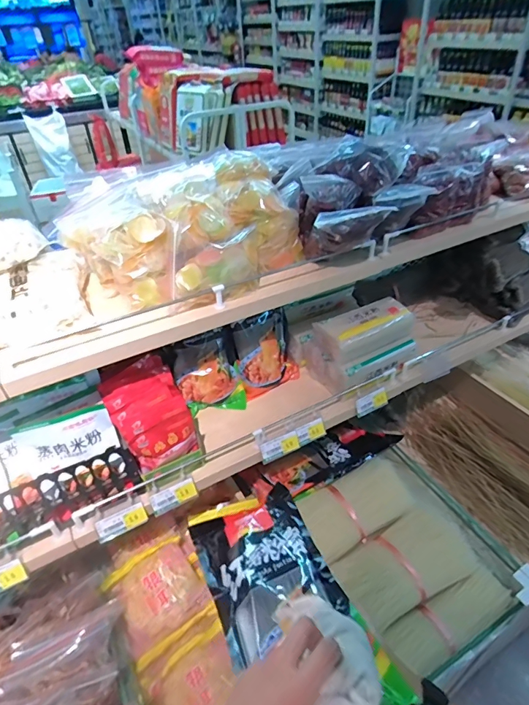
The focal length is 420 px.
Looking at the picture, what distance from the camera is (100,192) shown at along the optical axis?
772 millimetres

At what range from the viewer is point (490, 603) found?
0.765m

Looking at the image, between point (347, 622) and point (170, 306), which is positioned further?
point (170, 306)

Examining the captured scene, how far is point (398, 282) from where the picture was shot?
4.073 ft

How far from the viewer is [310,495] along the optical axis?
35.13 inches

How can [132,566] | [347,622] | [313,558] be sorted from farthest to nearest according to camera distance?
[132,566] > [313,558] > [347,622]

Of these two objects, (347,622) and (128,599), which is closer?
(347,622)

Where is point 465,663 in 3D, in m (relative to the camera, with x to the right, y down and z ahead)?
(0.341, 0.528, 0.715)

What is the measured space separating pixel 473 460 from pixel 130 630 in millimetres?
879

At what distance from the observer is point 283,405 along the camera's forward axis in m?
0.913

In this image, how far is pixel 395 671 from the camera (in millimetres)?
411

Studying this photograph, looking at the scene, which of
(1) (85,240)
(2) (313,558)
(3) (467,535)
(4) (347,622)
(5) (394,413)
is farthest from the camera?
(5) (394,413)

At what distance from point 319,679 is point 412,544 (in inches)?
21.55

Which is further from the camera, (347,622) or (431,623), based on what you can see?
(431,623)

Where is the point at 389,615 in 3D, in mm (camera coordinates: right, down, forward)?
(224, 473, 759)

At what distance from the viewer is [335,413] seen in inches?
34.23

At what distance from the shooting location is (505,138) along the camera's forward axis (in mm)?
1257

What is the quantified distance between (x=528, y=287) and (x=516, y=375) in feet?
0.929

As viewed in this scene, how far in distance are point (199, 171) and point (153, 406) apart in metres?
0.441

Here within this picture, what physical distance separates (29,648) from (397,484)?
0.718 metres

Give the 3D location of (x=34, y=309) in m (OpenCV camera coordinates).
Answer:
(-0.347, -0.065, 0.638)

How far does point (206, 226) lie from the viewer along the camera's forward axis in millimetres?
704

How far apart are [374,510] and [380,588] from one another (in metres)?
0.140
